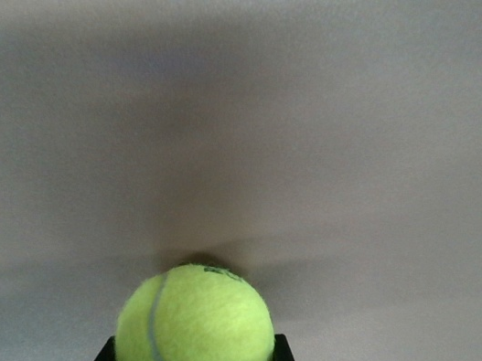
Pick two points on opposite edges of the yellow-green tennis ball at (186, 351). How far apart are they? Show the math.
Physical size ≈ 5.8 cm
Edges: (115, 351), (272, 351)
Size in the image = 272 - 115 = 157 px
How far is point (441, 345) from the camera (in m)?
0.187
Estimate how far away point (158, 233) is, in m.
0.148
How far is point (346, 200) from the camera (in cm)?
14.2
